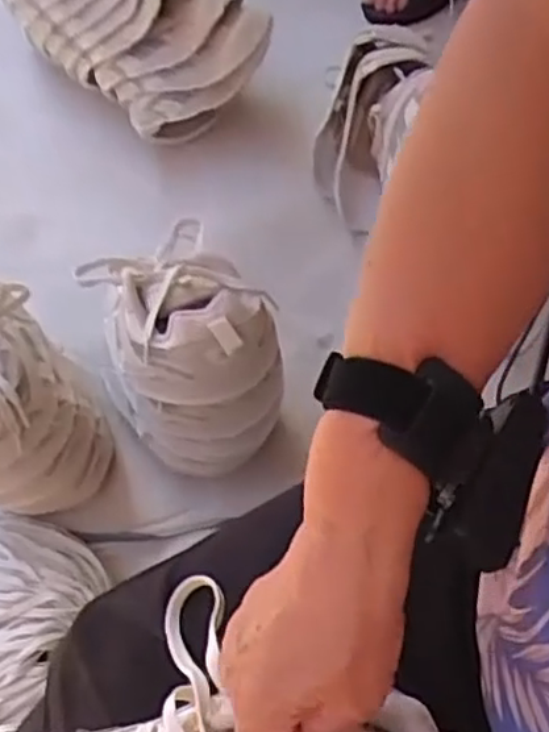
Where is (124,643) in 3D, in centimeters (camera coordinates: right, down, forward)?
(-8.1, 14.9, 44.2)

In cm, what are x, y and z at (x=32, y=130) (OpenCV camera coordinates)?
(-29.3, -28.2, 110.7)

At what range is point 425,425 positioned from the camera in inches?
11.77

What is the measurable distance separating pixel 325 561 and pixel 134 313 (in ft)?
1.462

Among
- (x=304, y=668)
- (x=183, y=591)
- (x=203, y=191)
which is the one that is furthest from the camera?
(x=203, y=191)

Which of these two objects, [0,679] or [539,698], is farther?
[0,679]

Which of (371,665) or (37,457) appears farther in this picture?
(37,457)

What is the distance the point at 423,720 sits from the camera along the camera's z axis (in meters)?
0.369

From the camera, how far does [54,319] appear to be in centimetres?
111.8

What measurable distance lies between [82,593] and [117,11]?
0.791 metres

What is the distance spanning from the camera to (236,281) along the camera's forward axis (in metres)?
0.733

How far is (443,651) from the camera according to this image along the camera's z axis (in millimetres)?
518

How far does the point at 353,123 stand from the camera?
1.057m

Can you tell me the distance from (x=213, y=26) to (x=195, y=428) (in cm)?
60.0

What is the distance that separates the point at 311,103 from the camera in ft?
3.880

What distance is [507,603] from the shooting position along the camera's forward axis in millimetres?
344

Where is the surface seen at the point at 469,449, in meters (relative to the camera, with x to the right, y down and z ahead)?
(0.075, 0.032, 0.315)

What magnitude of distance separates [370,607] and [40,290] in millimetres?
913

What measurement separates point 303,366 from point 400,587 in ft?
2.074

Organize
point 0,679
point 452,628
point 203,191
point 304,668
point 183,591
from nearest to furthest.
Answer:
point 304,668
point 183,591
point 452,628
point 0,679
point 203,191

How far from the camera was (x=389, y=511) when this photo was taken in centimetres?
29.4

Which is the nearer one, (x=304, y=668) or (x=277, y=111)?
(x=304, y=668)

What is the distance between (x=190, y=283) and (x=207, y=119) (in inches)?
19.68
